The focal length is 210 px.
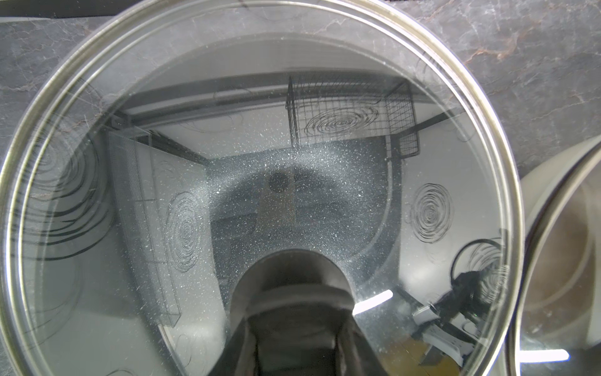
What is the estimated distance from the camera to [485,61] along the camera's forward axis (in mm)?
243

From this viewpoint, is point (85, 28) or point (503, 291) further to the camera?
point (85, 28)

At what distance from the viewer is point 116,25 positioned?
10.8cm

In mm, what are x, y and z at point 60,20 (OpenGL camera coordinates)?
(-225, 151, -199)

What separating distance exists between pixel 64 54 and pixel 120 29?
16.2cm

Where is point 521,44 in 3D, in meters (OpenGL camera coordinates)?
(0.263, 0.161, -0.247)

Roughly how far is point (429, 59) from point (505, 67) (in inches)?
8.57

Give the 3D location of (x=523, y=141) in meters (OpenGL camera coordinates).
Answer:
(0.273, 0.056, -0.254)

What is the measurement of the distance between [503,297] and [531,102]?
247 mm

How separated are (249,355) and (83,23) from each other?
1.000ft

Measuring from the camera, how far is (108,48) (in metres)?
0.114

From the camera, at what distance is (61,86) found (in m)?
0.116

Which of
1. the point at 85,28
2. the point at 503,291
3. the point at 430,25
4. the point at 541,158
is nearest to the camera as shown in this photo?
the point at 503,291

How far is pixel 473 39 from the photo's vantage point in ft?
0.789

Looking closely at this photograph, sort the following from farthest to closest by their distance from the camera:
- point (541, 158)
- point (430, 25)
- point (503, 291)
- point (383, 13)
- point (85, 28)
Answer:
point (541, 158)
point (430, 25)
point (85, 28)
point (503, 291)
point (383, 13)

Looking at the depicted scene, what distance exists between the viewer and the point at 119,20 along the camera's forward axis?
0.350ft

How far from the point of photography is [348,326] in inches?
3.05

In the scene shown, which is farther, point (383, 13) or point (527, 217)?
point (527, 217)

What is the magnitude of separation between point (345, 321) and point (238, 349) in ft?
0.127

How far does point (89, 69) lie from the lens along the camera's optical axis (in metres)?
0.118

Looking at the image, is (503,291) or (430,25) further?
(430,25)

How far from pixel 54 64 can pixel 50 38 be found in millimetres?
23

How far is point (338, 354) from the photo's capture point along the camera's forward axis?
7.4 centimetres
